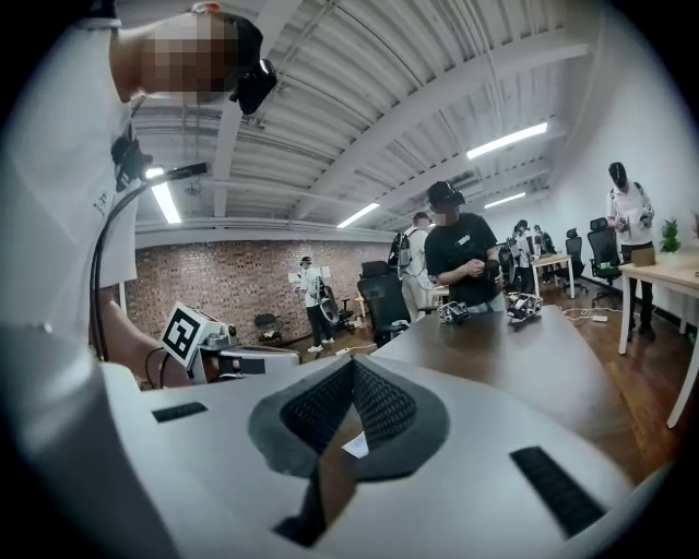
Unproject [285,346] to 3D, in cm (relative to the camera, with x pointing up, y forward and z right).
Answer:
(-156.7, 325.9, -142.5)

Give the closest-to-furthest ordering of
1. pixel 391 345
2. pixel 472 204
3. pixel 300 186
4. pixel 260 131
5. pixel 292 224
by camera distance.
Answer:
pixel 391 345 → pixel 260 131 → pixel 300 186 → pixel 292 224 → pixel 472 204

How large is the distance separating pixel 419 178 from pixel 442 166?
0.524 metres

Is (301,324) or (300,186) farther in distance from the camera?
(301,324)

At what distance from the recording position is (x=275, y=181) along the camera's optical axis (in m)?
2.470

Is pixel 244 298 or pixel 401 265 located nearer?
pixel 401 265

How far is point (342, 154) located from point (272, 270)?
2.679 meters

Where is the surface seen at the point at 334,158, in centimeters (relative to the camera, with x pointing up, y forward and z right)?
(181.4, 226.9, -26.2)

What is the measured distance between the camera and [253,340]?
291.5cm

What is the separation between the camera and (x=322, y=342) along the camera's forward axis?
3103 mm

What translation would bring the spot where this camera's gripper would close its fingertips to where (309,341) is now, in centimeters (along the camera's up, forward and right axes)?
(-143.2, 334.0, -92.1)

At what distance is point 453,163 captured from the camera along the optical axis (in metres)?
2.419

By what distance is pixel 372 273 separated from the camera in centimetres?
162.0

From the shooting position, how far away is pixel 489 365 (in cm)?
38.2

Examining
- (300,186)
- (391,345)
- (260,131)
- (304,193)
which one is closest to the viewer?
(391,345)

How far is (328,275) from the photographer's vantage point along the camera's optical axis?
4392 millimetres

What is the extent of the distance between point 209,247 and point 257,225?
1076 mm

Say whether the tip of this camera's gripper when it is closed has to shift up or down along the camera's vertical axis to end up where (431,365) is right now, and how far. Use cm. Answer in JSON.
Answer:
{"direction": "down", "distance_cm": 26.2}

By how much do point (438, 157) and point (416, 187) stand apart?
75.0cm

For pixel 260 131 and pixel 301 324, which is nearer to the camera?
pixel 260 131

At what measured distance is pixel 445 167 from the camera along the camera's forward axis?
2.560 meters

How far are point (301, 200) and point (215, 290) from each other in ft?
8.163

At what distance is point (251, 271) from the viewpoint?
3.140 metres

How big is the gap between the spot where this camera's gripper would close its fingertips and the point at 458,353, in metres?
0.623

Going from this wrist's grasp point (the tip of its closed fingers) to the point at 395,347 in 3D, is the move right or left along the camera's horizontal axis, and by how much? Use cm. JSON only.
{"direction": "right", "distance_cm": 21.0}

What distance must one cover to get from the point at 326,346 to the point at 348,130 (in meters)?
3.556

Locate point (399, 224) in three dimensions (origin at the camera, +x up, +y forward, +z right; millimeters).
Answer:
(1722, 5416, 1640)
